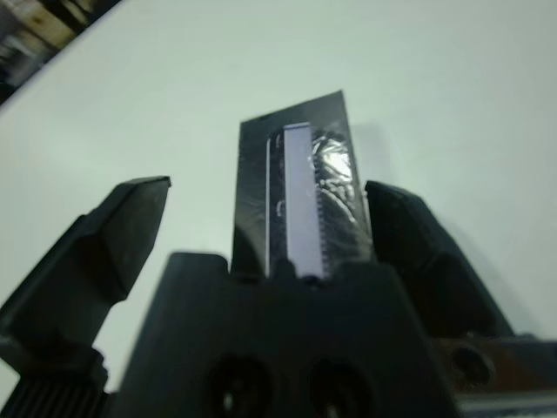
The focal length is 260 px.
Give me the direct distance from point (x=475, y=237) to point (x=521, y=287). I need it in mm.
21 millimeters.
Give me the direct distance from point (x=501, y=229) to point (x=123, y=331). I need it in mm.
182 millimeters.
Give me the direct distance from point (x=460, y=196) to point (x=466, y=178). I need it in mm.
8 millimeters.
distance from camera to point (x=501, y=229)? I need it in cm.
9.4 centimeters.
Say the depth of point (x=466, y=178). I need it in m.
0.105 meters.
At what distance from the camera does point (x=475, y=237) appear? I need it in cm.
9.6 centimeters.
